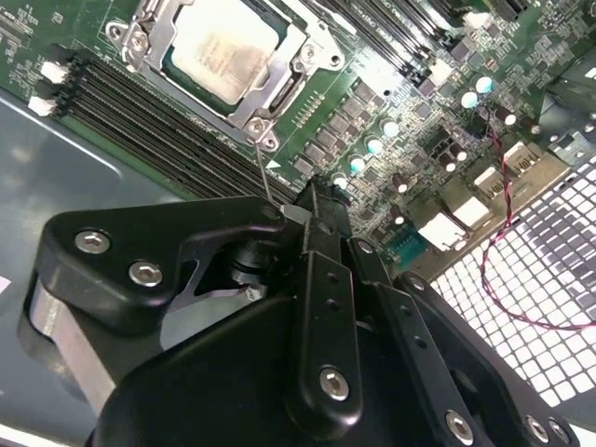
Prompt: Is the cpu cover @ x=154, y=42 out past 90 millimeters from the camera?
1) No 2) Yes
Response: 2

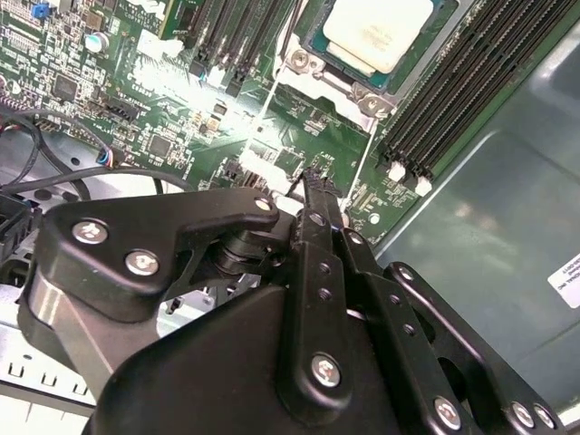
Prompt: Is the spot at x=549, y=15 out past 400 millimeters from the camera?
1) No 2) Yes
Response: 1

